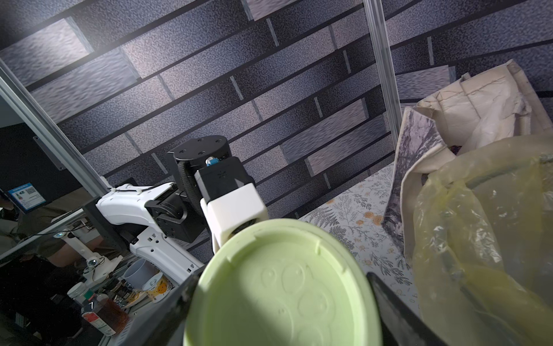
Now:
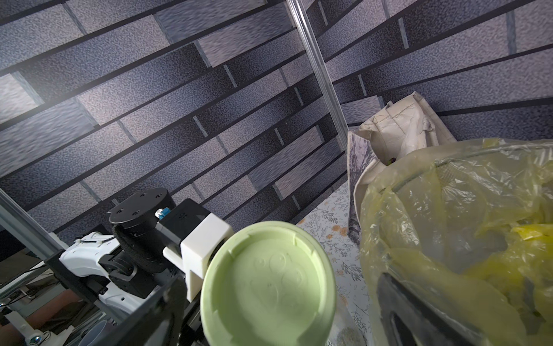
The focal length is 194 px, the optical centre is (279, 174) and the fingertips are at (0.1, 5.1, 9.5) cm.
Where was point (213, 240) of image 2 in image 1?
[241, 216]
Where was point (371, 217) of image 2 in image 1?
[434, 216]
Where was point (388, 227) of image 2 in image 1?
[457, 233]
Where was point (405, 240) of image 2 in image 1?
[478, 252]
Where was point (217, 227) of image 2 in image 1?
[250, 201]
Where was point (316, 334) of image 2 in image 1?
out of view
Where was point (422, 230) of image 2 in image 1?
[503, 244]
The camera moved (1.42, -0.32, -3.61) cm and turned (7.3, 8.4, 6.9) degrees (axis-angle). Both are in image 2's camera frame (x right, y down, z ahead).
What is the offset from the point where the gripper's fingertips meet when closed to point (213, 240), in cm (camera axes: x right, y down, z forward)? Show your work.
In image 1: (241, 216)
Lens distortion: small, but non-square pixels can throw off triangulation
Depth by eye ≈ 12.9 cm
Right of the camera ≈ -4.4 cm
Down from the camera ≈ 4.1 cm
From the fingertips = (right, down, depth) − fingertips = (-4.4, 4.1, 12.9) − (0.1, 5.1, 9.5) = (-4.5, -1.0, 3.4) cm
Would the fingertips close on that exact spot? no
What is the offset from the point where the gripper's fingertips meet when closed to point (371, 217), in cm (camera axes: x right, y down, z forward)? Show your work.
In image 1: (434, 216)
Lens distortion: small
Corrected for the turn = (434, 216) rotated by (-7.3, -8.4, -6.9) degrees = (400, 221)
Shift in x = 400 − 371 = 29 px
Pixels from centre = 400 − 279 = 121 px
Depth = (focal length × move right − pixels from centre × move ahead) / shift = (194 × 1.42 − 121 × (-3.61)) / 29 = (275.48 − (-436.81)) / 29 = 712.29 / 29 = 24.6 cm
Right of the camera ≈ 11.7 cm
Down from the camera ≈ 5.0 cm
From the fingertips = (right, down, depth) − fingertips = (11.7, 5.0, 24.6) − (0.1, 5.1, 9.5) = (11.6, -0.1, 15.1) cm
Would the fingertips close on that exact spot? no
